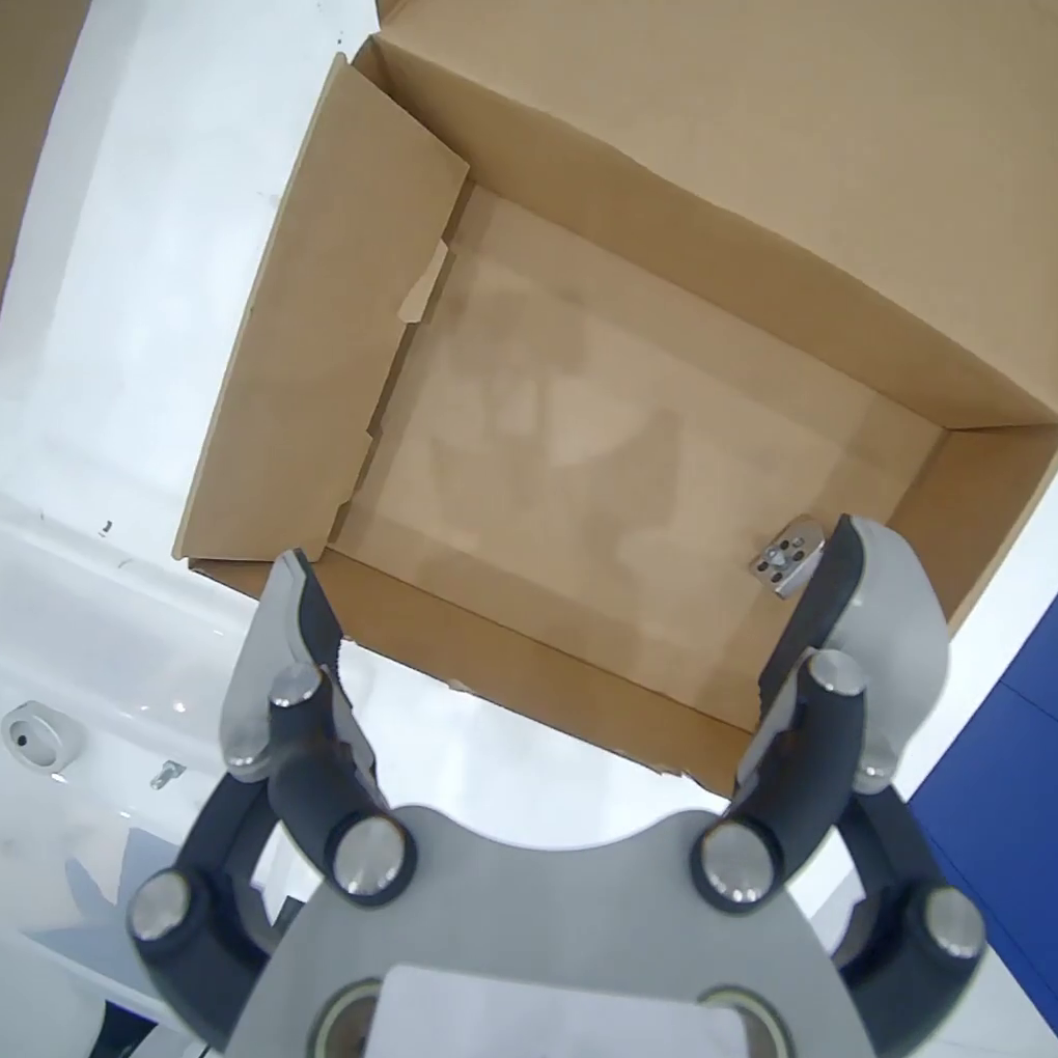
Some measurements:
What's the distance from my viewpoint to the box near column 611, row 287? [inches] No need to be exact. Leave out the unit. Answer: 10
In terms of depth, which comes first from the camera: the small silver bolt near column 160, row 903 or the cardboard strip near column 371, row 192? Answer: small silver bolt
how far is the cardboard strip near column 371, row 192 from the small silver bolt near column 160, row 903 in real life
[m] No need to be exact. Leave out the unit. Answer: 0.22
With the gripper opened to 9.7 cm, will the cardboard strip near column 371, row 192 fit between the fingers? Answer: Yes
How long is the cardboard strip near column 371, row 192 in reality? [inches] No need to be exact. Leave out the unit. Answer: 8
